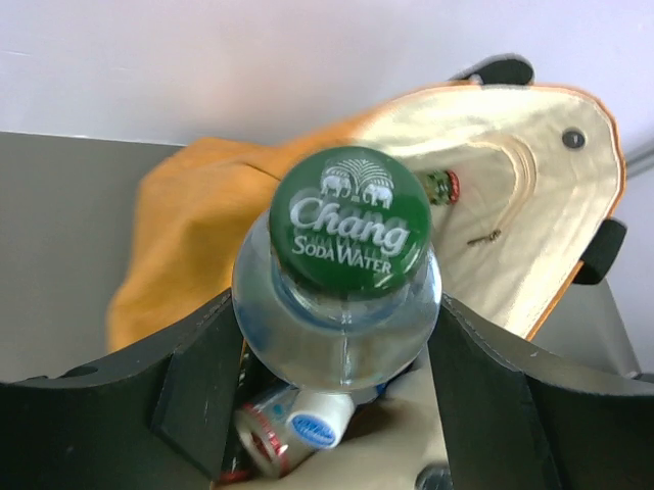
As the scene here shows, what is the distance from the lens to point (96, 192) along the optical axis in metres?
0.364

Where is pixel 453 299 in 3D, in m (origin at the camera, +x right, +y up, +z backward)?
(0.038, -0.017, -0.127)

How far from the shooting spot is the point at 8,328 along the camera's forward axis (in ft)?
1.000

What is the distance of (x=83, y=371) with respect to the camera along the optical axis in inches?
2.98

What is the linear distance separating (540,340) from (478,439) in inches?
19.86

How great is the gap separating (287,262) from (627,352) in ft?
2.272

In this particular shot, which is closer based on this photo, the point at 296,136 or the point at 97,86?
the point at 97,86

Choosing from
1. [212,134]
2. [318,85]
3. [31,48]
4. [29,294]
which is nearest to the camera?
[31,48]

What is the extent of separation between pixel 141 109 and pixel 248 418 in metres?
0.289

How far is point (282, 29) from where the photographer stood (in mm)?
308

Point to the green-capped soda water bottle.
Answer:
(342,296)

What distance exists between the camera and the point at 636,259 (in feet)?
2.102

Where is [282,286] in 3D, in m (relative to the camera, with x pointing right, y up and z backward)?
(-0.013, -0.011, -0.104)

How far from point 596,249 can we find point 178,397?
0.231m

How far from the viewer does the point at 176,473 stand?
8.4 cm

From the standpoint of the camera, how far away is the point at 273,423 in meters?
0.235

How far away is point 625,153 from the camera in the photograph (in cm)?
63.3

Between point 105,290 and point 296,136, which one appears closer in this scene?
point 105,290
